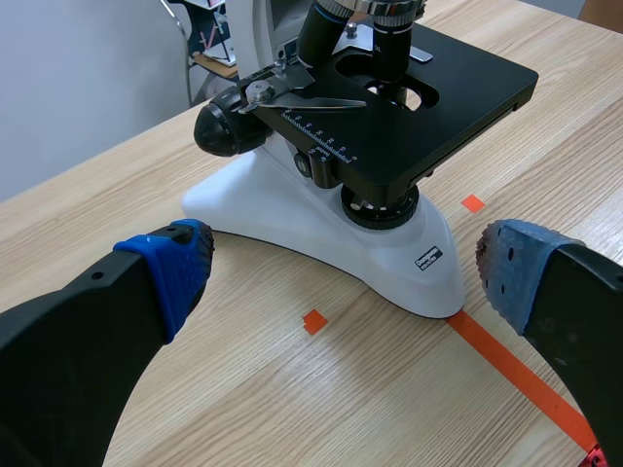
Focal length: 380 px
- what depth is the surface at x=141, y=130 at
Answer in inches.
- 54.3 in.
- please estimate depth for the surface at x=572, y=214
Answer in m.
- 0.391 m.
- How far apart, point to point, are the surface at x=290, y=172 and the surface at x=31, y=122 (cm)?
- 122.0 cm.
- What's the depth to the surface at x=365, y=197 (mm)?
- 205 mm.
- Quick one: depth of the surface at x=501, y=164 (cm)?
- 44.1 cm.
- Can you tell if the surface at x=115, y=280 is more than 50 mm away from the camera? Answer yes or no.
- Yes.
